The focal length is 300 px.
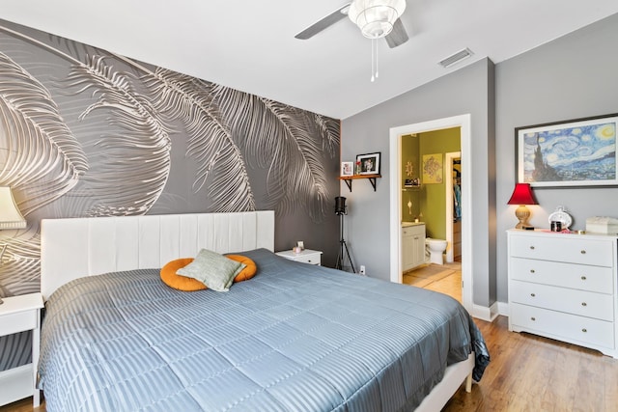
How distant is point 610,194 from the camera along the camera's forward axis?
274 cm

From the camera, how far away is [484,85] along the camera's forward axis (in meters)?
3.19

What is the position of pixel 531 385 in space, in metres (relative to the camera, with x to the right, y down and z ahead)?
(1.52, 1.23, 2.06)

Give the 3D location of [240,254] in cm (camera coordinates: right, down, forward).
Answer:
(-66, 47, 291)

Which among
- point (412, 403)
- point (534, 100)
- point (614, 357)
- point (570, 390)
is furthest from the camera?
point (534, 100)

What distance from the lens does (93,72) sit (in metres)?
2.35

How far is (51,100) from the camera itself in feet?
7.16

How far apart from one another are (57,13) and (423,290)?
3076 mm

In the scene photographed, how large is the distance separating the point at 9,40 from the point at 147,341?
2277mm

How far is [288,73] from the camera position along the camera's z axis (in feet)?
10.0

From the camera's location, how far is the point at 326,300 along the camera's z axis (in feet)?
6.11

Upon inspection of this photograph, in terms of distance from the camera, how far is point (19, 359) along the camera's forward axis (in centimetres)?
206

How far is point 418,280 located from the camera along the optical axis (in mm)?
4605

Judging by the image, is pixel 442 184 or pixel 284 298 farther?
pixel 442 184

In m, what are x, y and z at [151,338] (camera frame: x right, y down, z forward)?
(-0.71, 0.60, 1.36)

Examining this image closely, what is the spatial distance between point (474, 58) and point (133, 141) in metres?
3.44

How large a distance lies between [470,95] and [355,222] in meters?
2.13

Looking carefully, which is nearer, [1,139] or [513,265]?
[1,139]

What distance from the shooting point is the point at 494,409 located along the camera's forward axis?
183 centimetres

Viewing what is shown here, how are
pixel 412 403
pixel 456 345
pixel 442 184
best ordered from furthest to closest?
pixel 442 184 > pixel 456 345 > pixel 412 403

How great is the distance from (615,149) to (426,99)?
5.90 ft

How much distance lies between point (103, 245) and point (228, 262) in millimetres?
957

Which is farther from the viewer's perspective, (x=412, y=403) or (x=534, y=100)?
(x=534, y=100)
